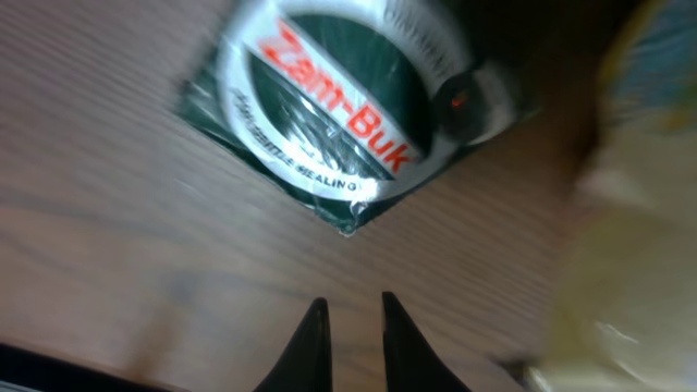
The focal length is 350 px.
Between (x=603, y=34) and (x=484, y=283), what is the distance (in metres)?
0.102

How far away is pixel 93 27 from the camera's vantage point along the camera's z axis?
9.6 centimetres

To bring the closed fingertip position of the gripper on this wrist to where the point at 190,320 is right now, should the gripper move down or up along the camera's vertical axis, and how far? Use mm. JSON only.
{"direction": "down", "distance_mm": 37}

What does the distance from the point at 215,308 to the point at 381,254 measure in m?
0.101

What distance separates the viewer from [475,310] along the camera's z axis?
0.165 meters

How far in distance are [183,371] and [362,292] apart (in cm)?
17.0

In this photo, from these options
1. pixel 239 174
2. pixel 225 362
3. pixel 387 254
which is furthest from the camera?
pixel 225 362

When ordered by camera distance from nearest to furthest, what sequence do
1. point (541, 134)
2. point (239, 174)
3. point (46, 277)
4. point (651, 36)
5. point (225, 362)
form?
point (651, 36), point (541, 134), point (239, 174), point (46, 277), point (225, 362)

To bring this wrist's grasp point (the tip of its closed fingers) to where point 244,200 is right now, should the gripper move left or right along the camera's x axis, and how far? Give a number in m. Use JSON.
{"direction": "left", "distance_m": 0.038}

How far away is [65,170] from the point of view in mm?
132

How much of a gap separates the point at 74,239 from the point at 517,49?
0.190 m

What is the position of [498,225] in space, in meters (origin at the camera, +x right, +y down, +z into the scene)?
(0.056, 0.011, 0.128)

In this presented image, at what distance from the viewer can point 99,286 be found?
184 millimetres

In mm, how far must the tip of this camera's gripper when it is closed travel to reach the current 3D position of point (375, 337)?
106

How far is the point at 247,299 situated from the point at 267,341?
0.139ft

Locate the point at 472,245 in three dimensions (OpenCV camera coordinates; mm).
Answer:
(49, 20, 137)

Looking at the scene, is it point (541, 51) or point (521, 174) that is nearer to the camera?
point (541, 51)

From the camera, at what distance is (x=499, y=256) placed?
0.139 metres

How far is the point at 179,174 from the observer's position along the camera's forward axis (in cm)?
12.8

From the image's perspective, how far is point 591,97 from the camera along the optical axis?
9.4cm

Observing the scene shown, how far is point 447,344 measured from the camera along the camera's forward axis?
18.8cm

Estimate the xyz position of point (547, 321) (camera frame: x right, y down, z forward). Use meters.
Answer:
(0.095, 0.060, 0.165)

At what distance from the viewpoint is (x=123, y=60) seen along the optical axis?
0.332 ft

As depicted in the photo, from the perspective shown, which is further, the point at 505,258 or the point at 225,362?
the point at 225,362

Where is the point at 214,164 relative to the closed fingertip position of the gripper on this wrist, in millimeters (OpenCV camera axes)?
(-46, -45, 28)

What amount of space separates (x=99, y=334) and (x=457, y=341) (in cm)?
22.0

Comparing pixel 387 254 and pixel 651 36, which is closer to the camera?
pixel 651 36
